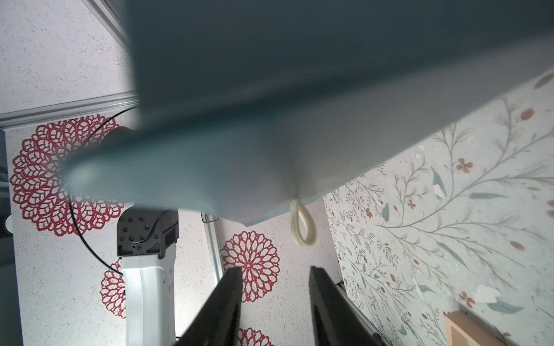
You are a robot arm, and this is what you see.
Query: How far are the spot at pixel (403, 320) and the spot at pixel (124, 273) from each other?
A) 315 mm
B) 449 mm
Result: B
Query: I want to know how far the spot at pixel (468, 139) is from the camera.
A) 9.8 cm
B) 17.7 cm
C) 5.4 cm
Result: B
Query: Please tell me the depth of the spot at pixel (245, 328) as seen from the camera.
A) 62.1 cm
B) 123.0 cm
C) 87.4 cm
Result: A
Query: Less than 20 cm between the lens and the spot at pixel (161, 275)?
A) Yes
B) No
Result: B
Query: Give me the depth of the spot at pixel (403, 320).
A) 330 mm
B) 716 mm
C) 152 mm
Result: A
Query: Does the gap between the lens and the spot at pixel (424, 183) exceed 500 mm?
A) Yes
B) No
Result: B
